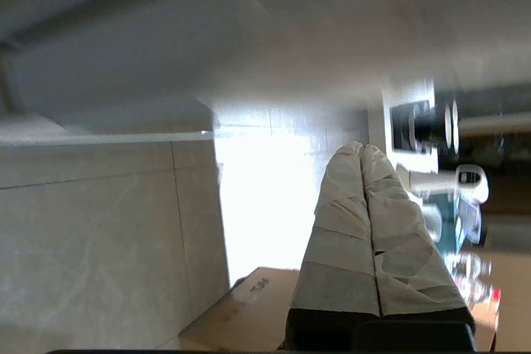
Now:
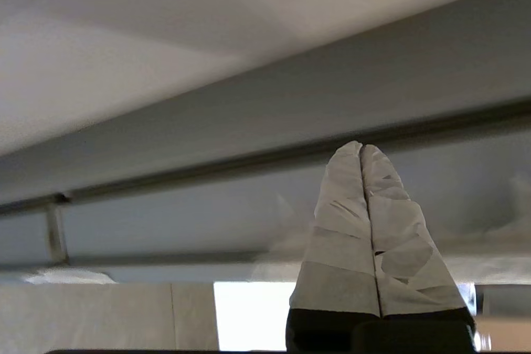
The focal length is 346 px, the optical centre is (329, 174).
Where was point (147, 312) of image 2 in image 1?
[147, 229]
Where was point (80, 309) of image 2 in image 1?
[79, 222]
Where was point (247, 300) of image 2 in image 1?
[247, 224]
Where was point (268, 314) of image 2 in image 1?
[267, 238]
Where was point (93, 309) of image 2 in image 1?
[92, 223]
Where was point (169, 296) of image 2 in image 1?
[168, 215]
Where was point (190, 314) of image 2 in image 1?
[190, 234]
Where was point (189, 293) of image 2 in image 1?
[188, 214]
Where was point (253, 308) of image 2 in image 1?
[252, 232]
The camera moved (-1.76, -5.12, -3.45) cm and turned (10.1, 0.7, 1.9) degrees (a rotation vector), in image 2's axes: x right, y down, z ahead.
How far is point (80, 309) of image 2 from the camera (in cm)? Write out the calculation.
Same point in image 1: (79, 222)
Lens distortion: small
Corrected for the turn = (79, 222) rotated by (-10.1, -0.7, -1.9) degrees = (64, 296)
Disparity in x = 64 - 80 = -16 px
Pixels from centre = 64 - 329 = -265 px
Depth = (focal length * move right - pixels from centre * move ahead) / disparity = (346 * (-1.76) - (-265) * (-3.45)) / (-16) = (-608.96 - 914.25) / (-16) = -1523.21 / (-16) = 95.2 cm
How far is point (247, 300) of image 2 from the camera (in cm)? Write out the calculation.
Same point in image 1: (247, 224)
Lens distortion: small
Corrected for the turn = (247, 224) rotated by (-10.1, -0.7, -1.9) degrees = (242, 292)
Disparity in y = 292 - 300 = -8 px, too small to triangulate
Estimated depth ~ 153.5 cm
